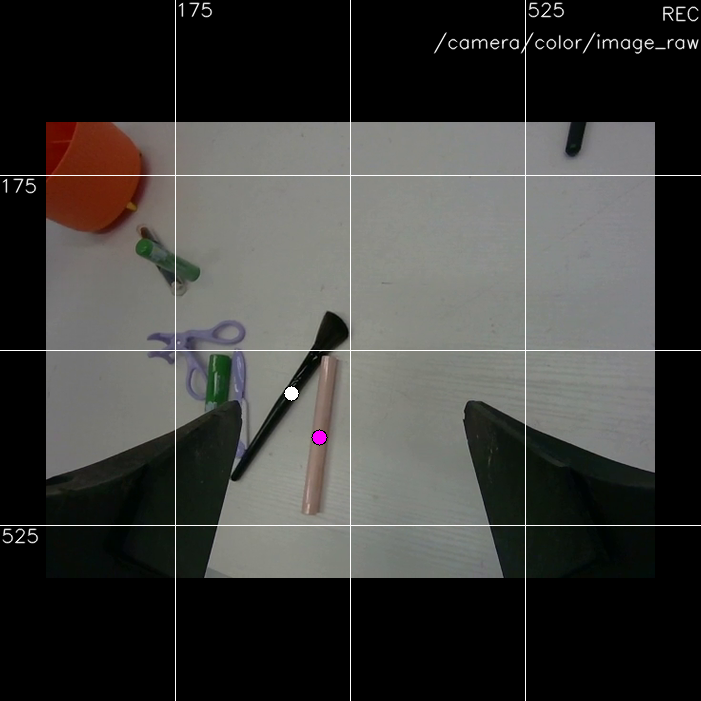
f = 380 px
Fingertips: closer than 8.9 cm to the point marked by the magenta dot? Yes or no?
No.

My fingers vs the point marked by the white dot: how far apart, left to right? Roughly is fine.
Best guess: 5 cm left.

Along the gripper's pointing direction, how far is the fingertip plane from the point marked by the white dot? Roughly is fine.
11 cm forward.

